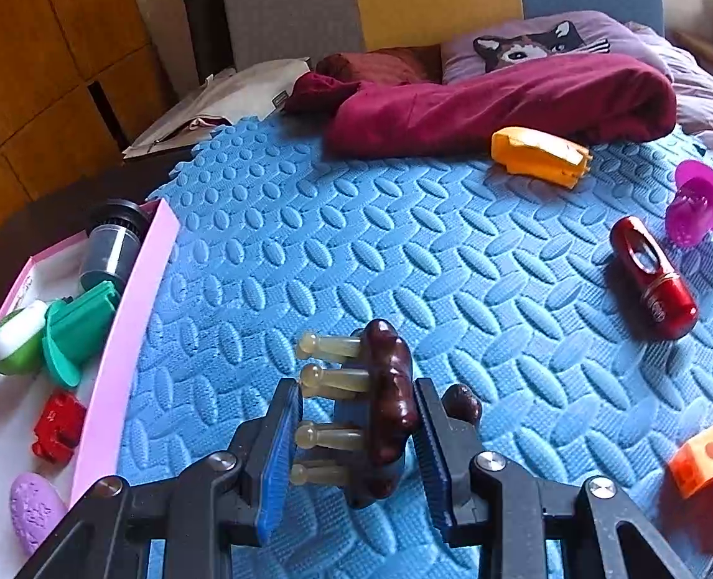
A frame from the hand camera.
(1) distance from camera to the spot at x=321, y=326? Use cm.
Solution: Around 19.4 cm
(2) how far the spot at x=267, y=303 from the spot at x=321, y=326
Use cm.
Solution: Around 3.9 cm
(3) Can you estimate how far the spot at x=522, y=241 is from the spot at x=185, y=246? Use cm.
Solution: Around 23.6 cm
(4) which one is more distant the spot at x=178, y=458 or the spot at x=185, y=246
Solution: The spot at x=185, y=246
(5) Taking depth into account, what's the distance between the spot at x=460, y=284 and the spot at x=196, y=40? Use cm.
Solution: Around 117.7 cm
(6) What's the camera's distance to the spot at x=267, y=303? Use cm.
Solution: Around 21.2 cm
